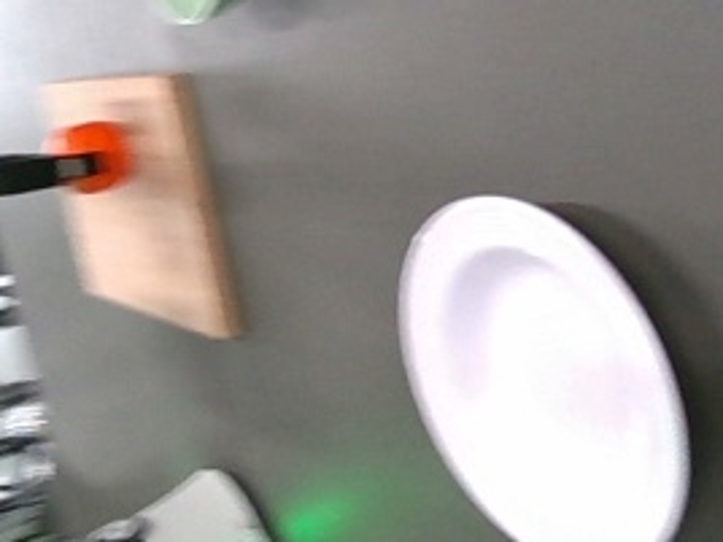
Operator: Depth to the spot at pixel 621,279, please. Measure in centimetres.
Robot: I'd estimate 53 centimetres.
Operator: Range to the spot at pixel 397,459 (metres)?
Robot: That's 0.79 metres.
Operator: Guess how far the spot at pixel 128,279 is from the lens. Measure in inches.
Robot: That's 45 inches.
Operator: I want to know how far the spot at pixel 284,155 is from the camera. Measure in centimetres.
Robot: Maybe 80 centimetres.
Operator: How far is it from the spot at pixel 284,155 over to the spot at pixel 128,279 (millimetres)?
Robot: Just about 393 millimetres.
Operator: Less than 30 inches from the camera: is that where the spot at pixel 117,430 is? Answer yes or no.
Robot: No
